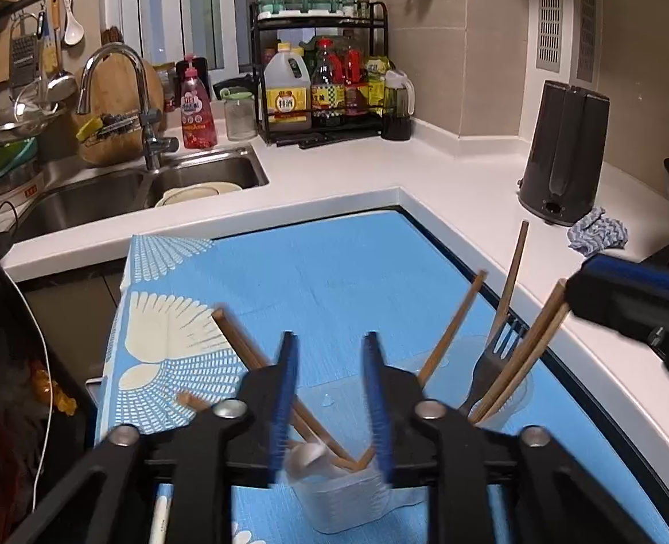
| the point at (x=202, y=114) distance from lens | 88.9 centimeters |
| the point at (x=435, y=252)-the point at (x=146, y=350) closer to camera | the point at (x=146, y=350) |
| nearer the camera, the point at (x=380, y=236) or the point at (x=224, y=64) | the point at (x=380, y=236) |
| depth order the point at (x=515, y=158) vs the point at (x=518, y=380) - farther | the point at (x=515, y=158) |
